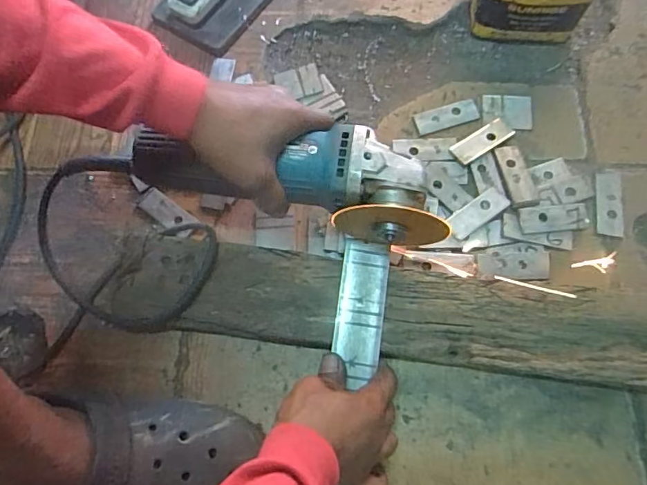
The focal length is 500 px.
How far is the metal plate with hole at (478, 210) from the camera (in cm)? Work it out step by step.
Opposite edges: (451, 234), (505, 196)
Physical size: about 6.3 cm
Size in pixels = sqrt((505 - 451)^2 + (234 - 196)^2) = 66 px
Distance from the camera = focal length * physical size / size in pixels = 500 * 6.3 / 66 = 47.7 cm
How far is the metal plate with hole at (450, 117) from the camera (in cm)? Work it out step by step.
Opposite edges: (414, 126), (478, 107)
Physical size: about 7.0 cm
Size in pixels = sqrt((478 - 414)^2 + (126 - 107)^2) = 67 px
Distance from the camera = focal length * physical size / size in pixels = 500 * 7.0 / 67 = 52.2 cm
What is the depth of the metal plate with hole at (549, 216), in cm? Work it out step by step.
Opposite edges: (518, 221), (587, 215)
Physical size: about 6.6 cm
Size in pixels = sqrt((587 - 518)^2 + (221 - 215)^2) = 69 px
Distance from the camera = focal length * physical size / size in pixels = 500 * 6.6 / 69 = 47.8 cm
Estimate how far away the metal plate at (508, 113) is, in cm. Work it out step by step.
Opposite edges: (481, 112), (532, 112)
Physical size: about 5.4 cm
Size in pixels = 532 - 481 = 51 px
Distance from the camera = focal length * physical size / size in pixels = 500 * 5.4 / 51 = 52.9 cm
